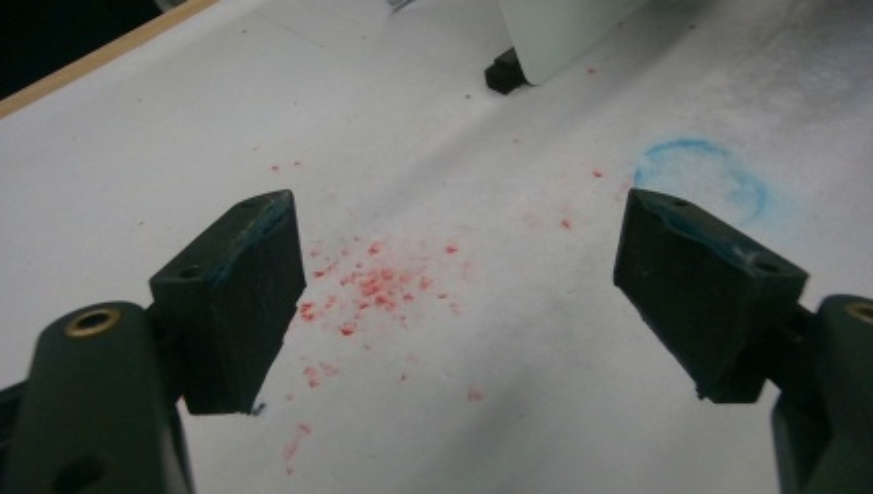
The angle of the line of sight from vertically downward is 37 deg.
